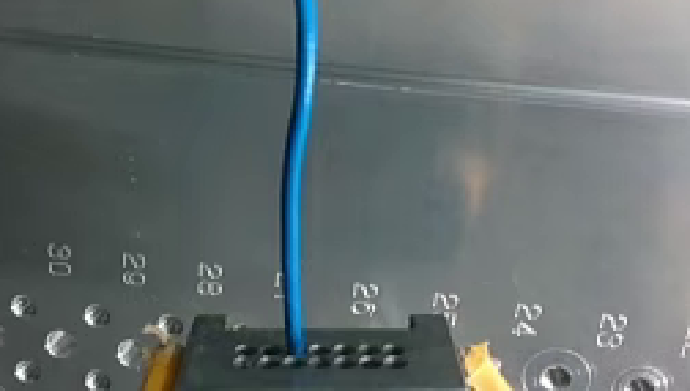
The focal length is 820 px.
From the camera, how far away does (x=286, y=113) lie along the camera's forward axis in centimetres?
19.3

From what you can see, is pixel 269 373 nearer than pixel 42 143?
Yes

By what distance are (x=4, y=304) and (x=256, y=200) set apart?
77 mm

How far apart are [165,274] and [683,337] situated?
0.420 feet

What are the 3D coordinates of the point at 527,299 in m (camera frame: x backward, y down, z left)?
(-0.201, 0.025, -0.044)

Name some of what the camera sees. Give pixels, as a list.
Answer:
- blue cable (308, 34)

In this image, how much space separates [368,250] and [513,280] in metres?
0.04

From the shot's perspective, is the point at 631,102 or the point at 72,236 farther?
the point at 72,236

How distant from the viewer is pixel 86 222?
206 mm

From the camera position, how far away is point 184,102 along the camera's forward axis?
19.4 cm

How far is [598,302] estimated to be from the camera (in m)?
0.20

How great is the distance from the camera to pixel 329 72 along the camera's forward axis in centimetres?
18.9

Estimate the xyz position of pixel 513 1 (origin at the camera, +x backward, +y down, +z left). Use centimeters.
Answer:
(-18.1, -4.1, -3.5)

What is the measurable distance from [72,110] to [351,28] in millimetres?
70

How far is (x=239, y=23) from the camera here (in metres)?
0.19

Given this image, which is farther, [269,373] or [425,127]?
[425,127]

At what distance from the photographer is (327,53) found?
0.19 m

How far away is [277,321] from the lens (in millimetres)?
210
